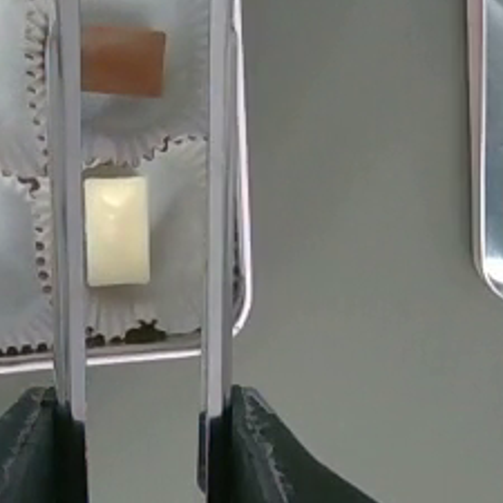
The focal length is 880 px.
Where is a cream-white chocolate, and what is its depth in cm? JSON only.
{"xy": [117, 204], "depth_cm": 29.0}
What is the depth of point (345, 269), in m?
0.330
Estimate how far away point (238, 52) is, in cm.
30.3
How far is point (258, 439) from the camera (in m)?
0.117
